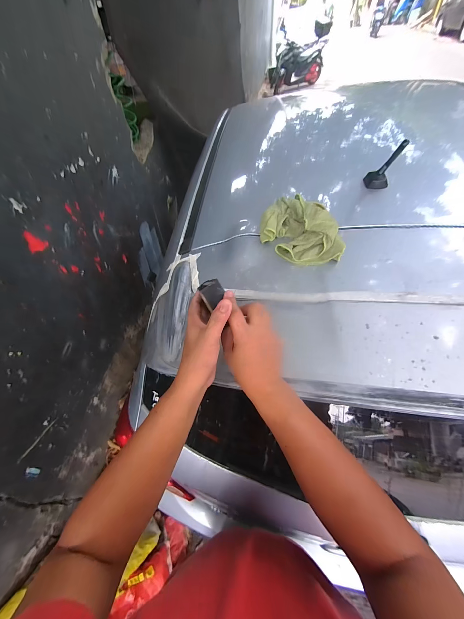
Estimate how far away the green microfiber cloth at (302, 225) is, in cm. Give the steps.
Edges: (259, 238), (342, 238)
Physical size ≈ 17.7 cm
Apparent size = 342 − 259 = 83 px
Focal length ≈ 240 px
Depth = focal length × physical size / apparent size = 240 × 17.7 / 83 = 51.2 cm
